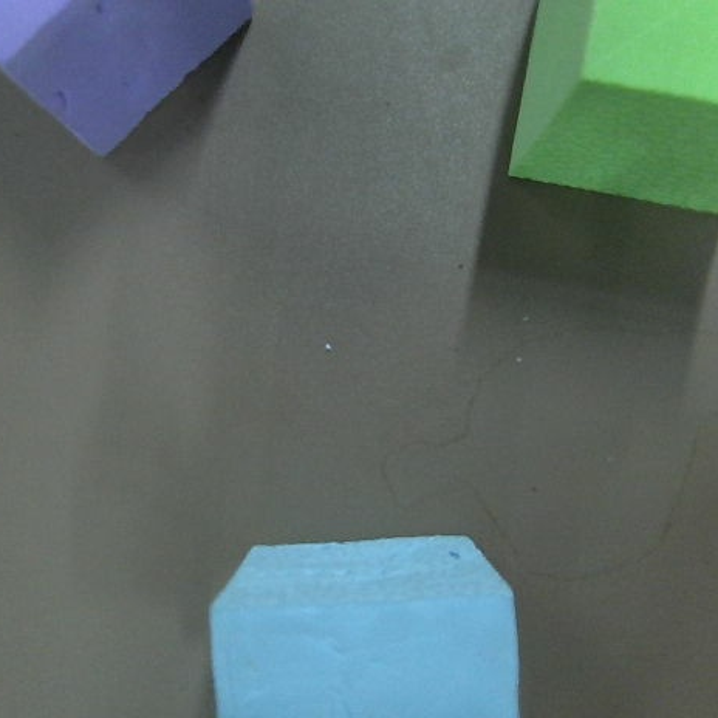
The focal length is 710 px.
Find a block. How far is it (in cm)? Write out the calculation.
Pixel: (381, 641)
Edges: (212, 639), (516, 639)
Apparent span = 516 - 212 = 304 px
Real span ≈ 5.7 cm
Depth = focal length · real span / apparent span = 710 · 5.7 / 304 = 13.3 cm
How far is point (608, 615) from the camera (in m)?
0.193
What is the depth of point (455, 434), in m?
0.196
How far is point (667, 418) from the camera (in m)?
0.194
